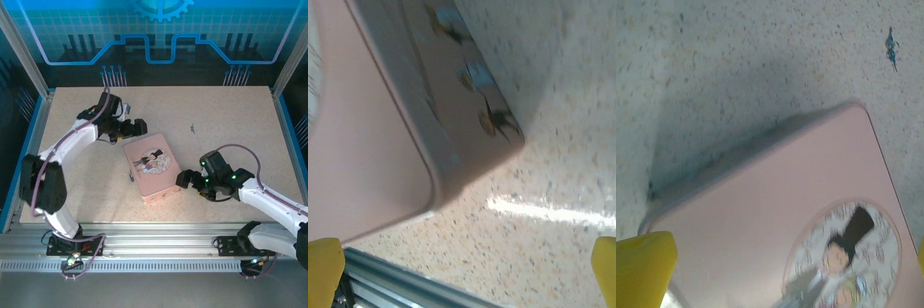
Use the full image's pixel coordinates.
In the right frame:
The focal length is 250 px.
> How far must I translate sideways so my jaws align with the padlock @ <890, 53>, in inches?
Right by 4.9 in
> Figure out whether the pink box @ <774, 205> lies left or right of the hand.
Left
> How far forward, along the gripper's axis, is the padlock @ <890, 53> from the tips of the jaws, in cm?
Approximately 29.2 cm
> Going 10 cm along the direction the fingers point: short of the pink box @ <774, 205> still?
No
